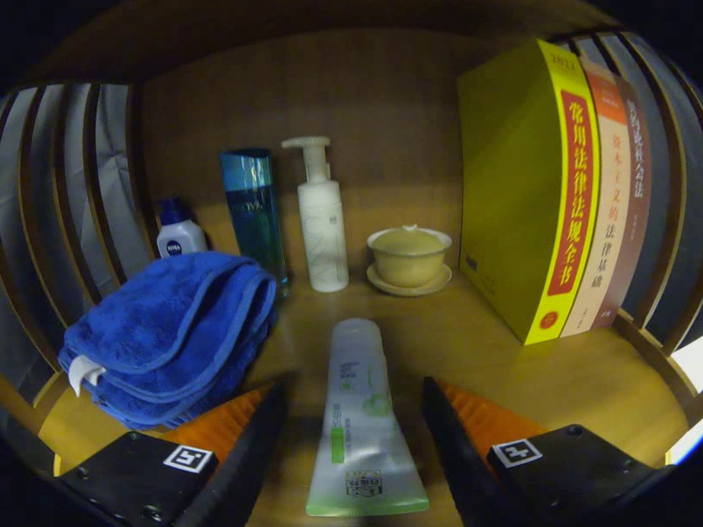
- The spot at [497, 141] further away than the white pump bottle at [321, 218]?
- No
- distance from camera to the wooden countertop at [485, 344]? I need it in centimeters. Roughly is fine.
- 21 centimeters
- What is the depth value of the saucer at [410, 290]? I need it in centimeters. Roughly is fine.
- 30 centimeters
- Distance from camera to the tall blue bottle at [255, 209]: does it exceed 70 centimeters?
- No
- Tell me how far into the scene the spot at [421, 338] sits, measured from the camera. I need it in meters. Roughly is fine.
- 0.23 meters
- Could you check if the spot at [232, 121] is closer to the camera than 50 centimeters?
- Yes
